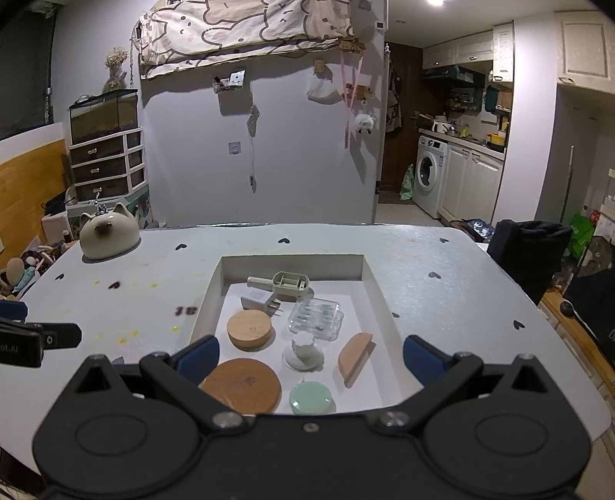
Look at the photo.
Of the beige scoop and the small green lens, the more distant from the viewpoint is the beige scoop.
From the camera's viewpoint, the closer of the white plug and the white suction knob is the white suction knob.
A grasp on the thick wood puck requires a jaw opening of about 6.6 cm.
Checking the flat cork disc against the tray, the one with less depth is the flat cork disc.
